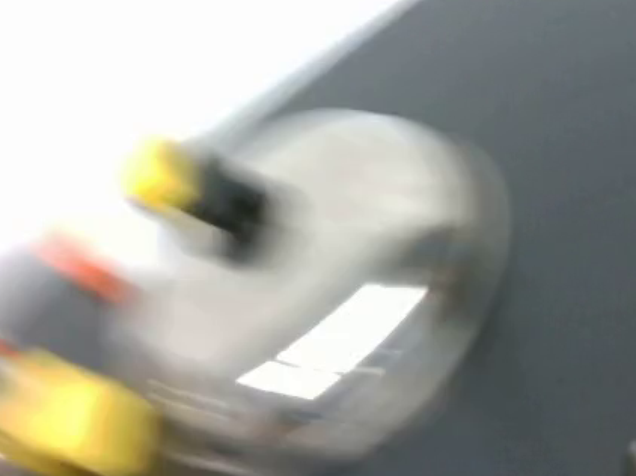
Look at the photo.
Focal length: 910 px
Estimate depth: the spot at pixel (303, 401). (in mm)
423mm.

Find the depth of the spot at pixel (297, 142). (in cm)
60cm.

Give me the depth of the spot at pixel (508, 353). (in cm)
36cm.

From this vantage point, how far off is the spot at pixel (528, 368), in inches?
14in.

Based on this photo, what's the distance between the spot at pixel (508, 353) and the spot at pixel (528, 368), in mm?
13mm.

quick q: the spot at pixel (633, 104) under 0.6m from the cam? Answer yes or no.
Yes.

